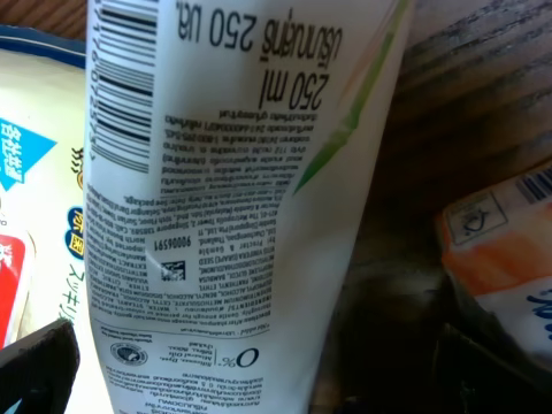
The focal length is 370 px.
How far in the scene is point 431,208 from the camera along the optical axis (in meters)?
0.095

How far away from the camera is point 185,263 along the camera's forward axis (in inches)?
2.52

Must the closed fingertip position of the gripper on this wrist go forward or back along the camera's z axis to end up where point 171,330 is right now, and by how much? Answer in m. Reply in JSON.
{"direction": "back", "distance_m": 0.023}

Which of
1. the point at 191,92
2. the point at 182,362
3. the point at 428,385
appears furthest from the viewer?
the point at 428,385

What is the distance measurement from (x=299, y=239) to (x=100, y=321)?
0.042 metres

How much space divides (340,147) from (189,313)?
0.135 feet

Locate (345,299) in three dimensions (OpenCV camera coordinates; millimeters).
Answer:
(20, 27, 110)

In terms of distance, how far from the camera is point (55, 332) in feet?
0.274

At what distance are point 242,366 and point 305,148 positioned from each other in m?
0.048

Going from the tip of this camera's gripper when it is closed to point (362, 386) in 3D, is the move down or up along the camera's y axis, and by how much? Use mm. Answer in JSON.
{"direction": "down", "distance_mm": 21}

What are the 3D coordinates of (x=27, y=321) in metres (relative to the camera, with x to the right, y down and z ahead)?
(-0.089, 0.041, 0.127)

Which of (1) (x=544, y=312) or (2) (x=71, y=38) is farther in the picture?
(2) (x=71, y=38)

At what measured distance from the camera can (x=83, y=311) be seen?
122mm

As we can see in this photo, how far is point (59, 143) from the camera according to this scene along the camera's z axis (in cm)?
10.2

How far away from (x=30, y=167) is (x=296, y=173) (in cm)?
8.7

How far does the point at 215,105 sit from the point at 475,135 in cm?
6.5

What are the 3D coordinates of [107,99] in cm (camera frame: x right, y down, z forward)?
(-2.4, -1.5, 5.1)

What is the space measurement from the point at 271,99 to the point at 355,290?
2.80 inches

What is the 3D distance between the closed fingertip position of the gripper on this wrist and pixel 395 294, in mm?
41

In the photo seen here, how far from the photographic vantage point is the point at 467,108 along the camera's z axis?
0.087 m

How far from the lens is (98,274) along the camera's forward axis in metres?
0.066

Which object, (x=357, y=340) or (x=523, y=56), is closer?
(x=523, y=56)

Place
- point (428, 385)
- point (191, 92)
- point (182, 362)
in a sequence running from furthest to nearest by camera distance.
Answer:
point (428, 385) > point (182, 362) > point (191, 92)

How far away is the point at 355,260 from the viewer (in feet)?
0.347

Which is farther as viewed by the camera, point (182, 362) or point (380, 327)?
point (380, 327)

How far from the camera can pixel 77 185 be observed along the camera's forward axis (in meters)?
0.106

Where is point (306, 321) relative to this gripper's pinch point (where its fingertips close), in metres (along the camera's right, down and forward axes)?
(0.012, -0.010, -0.013)
